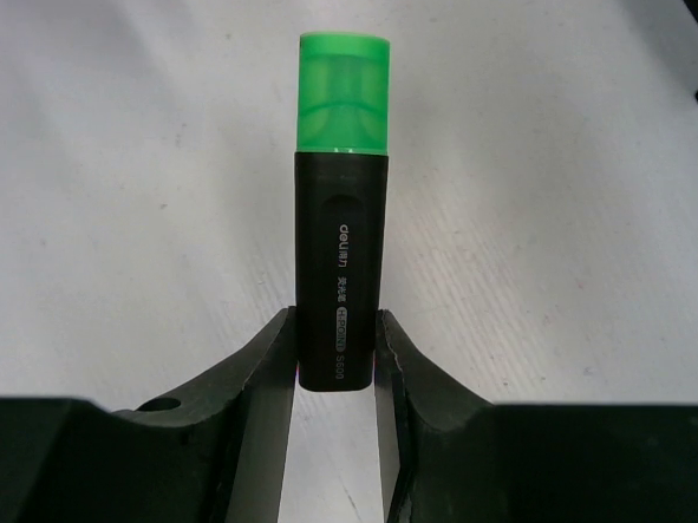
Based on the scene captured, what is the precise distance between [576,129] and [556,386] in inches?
4.72

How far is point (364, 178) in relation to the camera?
130 millimetres

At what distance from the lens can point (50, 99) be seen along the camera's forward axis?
0.235 m

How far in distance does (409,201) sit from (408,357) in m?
0.127

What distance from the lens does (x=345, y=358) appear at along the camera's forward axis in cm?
14.1

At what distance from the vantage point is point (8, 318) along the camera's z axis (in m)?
0.236

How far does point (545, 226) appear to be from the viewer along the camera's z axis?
21.3 centimetres

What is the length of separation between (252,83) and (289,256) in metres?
0.086

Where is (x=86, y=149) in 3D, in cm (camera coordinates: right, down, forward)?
(-13.1, -5.6, 23.3)

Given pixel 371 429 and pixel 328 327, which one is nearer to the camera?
pixel 328 327

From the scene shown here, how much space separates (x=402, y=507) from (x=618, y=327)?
187mm

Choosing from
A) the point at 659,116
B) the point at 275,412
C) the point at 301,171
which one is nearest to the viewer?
the point at 275,412

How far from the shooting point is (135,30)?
0.231 meters

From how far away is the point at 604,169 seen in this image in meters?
0.210

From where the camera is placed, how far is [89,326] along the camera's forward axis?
9.15 inches

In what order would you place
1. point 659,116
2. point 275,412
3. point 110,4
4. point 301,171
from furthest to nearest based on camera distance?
point 110,4
point 659,116
point 301,171
point 275,412

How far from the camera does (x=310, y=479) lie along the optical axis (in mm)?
222

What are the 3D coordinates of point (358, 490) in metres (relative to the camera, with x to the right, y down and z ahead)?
(0.005, 0.110, 0.220)

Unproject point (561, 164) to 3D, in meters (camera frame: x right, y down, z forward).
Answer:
(0.098, -0.045, 0.212)

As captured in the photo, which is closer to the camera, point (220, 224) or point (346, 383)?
point (346, 383)

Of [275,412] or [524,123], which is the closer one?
[275,412]

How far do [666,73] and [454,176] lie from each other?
107mm

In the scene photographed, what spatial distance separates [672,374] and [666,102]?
125 mm
